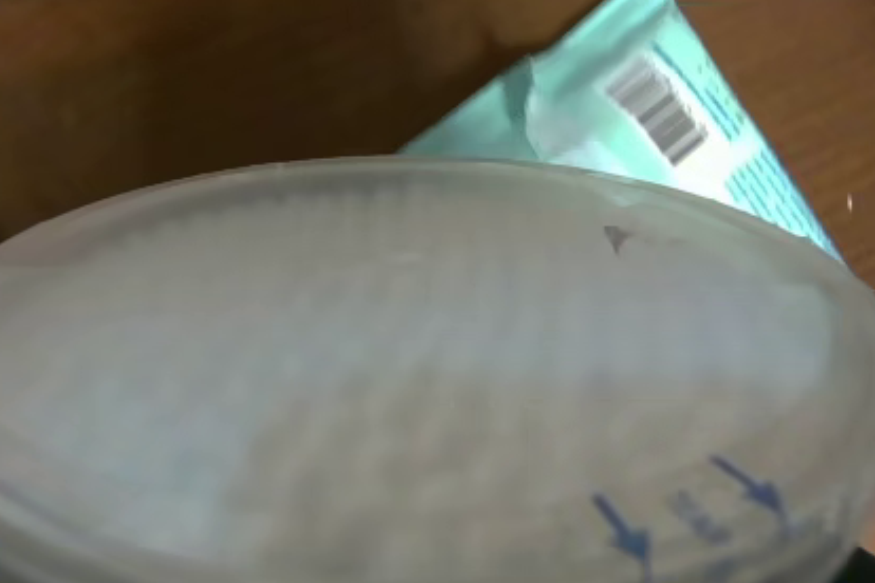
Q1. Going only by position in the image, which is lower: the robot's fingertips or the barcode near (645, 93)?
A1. the robot's fingertips

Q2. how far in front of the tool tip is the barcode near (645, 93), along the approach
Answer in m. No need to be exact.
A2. about 0.08 meters

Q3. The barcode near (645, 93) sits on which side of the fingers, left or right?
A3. right

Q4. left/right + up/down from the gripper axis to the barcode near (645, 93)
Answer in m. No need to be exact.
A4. right 0.05 meters, then up 0.04 meters

